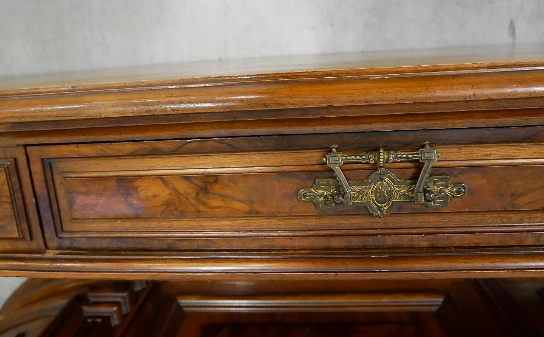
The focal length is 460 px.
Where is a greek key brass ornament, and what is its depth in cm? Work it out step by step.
Pixel: (382, 183)
Edges: (298, 190), (463, 183)
Size in pixels = √((463 − 298)² + (190 − 183)²) = 165 px
Physical size ≈ 15.0 cm
Distance = focal length × physical size / size in pixels = 460 × 15.0 / 165 = 41.8 cm
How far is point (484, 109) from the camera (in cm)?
39.0
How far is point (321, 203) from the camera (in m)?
0.43
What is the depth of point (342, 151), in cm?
42.2
